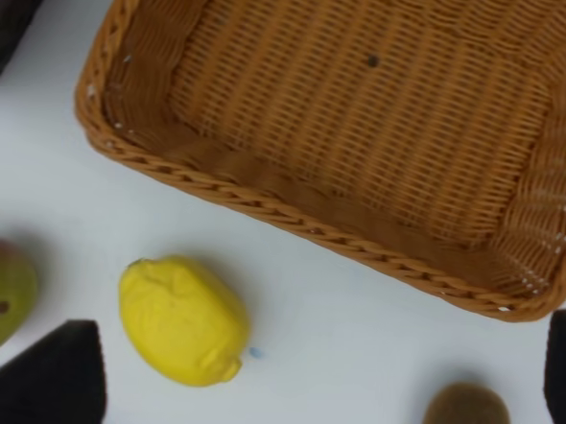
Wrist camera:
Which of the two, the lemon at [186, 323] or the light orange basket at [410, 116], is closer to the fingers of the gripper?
lemon
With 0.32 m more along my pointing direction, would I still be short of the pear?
No.
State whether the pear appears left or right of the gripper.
left
